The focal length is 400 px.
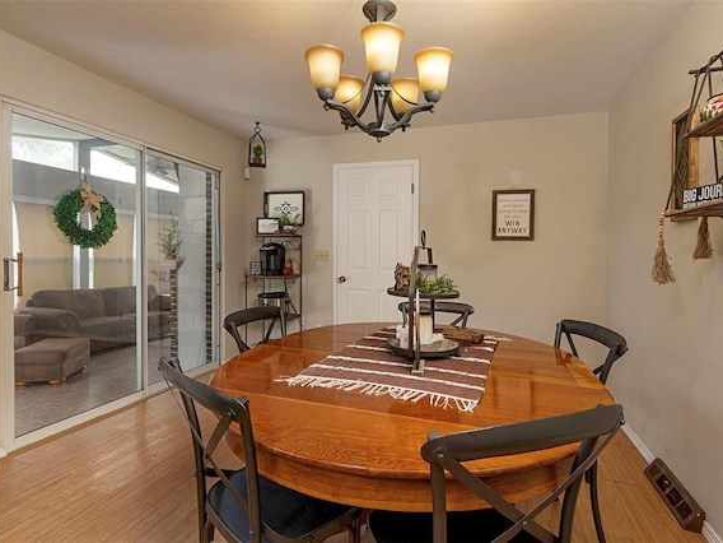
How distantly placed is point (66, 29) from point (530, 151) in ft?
11.3

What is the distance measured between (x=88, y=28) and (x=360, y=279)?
277cm

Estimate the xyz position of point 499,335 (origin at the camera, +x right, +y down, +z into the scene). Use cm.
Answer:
(75, 35, 215)

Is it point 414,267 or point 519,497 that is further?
point 414,267

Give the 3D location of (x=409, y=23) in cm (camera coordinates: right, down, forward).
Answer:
(26, -132, 212)

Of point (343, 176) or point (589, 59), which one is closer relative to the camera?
point (589, 59)

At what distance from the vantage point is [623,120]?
9.73 feet

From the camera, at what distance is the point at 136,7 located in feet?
6.73

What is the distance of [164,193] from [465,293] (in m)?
2.86

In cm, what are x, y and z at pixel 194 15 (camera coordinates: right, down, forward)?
(-87, -133, 211)

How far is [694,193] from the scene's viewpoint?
1.43 m

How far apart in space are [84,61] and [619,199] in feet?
12.9

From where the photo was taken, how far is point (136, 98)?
3.16 metres

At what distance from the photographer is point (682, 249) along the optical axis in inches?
78.2

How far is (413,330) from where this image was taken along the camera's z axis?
159 cm

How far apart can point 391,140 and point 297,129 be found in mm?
937

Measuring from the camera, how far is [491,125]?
3.65 meters

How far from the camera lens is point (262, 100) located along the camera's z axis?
3241 mm

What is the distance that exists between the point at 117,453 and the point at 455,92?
3.31 meters

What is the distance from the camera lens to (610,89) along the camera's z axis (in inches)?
115

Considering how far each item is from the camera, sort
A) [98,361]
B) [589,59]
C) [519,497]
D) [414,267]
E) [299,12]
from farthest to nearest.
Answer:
[98,361]
[589,59]
[299,12]
[414,267]
[519,497]

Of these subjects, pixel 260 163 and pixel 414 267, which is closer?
pixel 414 267

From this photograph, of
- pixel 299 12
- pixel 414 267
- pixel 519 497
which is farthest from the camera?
pixel 299 12
